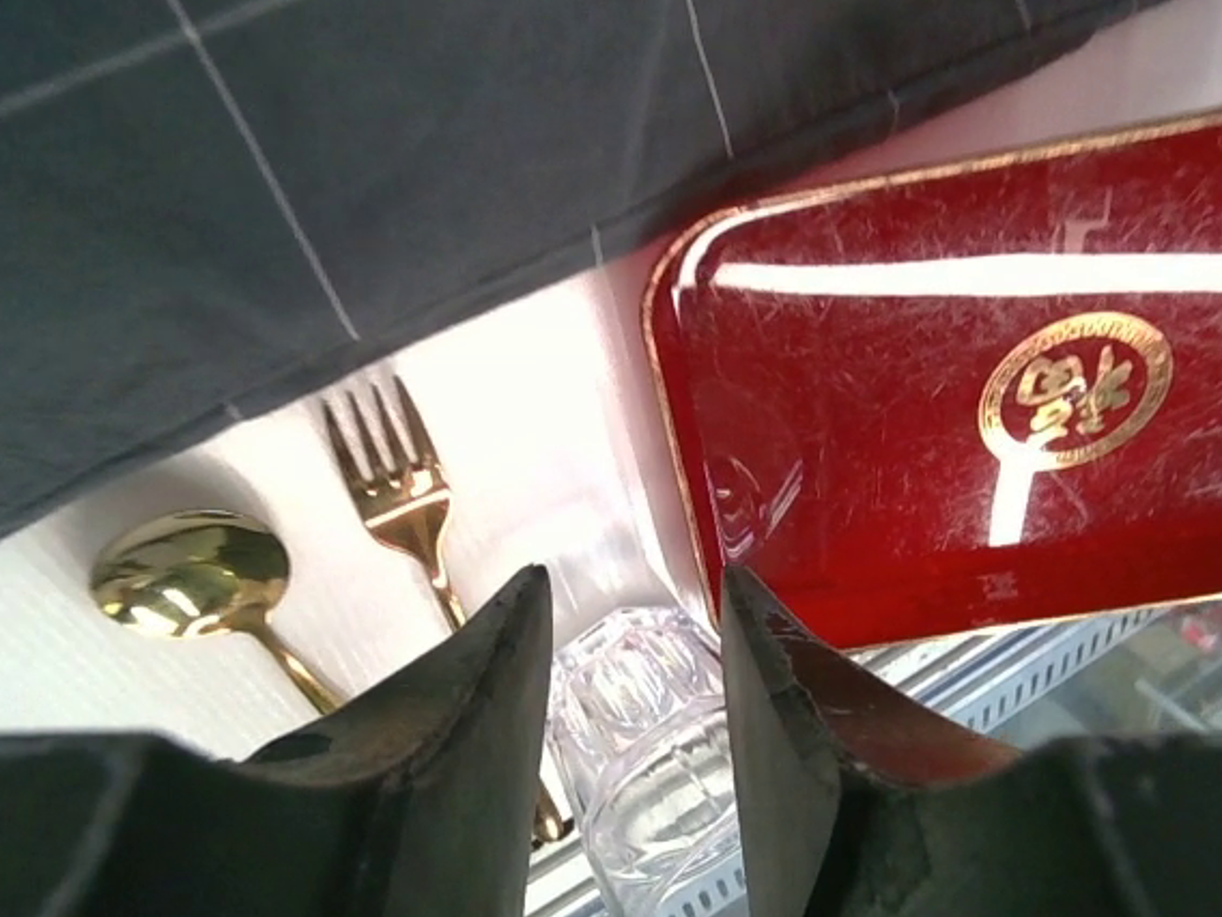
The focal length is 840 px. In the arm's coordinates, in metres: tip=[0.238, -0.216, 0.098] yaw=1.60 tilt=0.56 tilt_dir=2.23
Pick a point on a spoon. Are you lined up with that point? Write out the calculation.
Spoon: pixel (201, 571)
Going straight down, the gripper lands at: (480, 395)
Gap right in the image ≈ -0.074 m
Gap up in the image ≈ -0.021 m
Image right, in the arm's axes = (cos(yaw), sin(yaw)) = (cos(1.60), sin(1.60)) = (-0.029, 1.000)
Image up, in the arm's axes = (-sin(yaw), cos(yaw)) = (-1.000, -0.029)
Move = gap right · image right + gap up · image up = -0.074 · (-0.029, 1.000) + (-0.021) · (-1.000, -0.029) = (0.023, -0.073) m
New position = tip + move = (0.238, -0.216) + (0.023, -0.073) = (0.261, -0.289) m
Distance to move = √(0.023² + (-0.073)²) = 0.077 m
Lined up (within 0.02 m)? 0.077 ≥ 0.02, so no
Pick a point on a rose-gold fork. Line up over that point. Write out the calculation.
Rose-gold fork: pixel (403, 502)
Going straight down, the gripper lands at: (480, 395)
Gap right in the image ≈ -0.025 m
Gap up in the image ≈ -0.025 m
Image right, in the arm's axes = (cos(yaw), sin(yaw)) = (cos(1.60), sin(1.60)) = (-0.029, 1.000)
Image up, in the arm's axes = (-sin(yaw), cos(yaw)) = (-1.000, -0.029)
Move = gap right · image right + gap up · image up = -0.025 · (-0.029, 1.000) + (-0.025) · (-1.000, -0.029) = (0.026, -0.024) m
New position = tip + move = (0.238, -0.216) + (0.026, -0.024) = (0.264, -0.240) m
Distance to move = √(0.026² + (-0.024)²) = 0.035 m
Lined up to begin with (within 0.02 m)? 0.035 ≥ 0.02, so no
